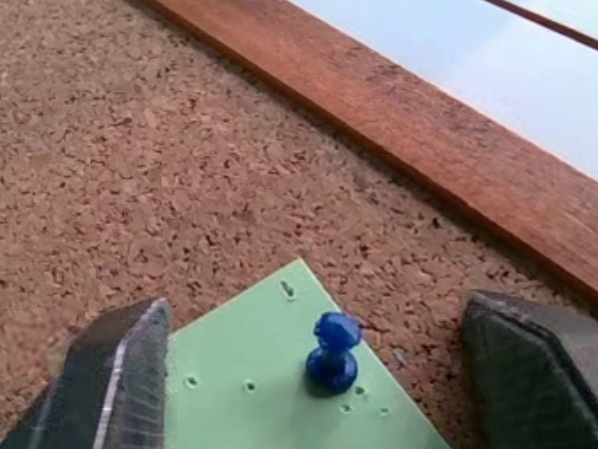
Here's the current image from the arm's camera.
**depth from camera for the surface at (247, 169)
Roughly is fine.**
That's 13 cm.

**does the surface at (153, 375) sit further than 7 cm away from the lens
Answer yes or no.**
yes

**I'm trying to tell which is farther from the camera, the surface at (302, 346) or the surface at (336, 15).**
The surface at (336, 15).

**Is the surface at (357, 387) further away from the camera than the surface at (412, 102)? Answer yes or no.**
no

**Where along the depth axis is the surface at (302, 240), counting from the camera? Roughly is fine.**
12 cm, roughly.

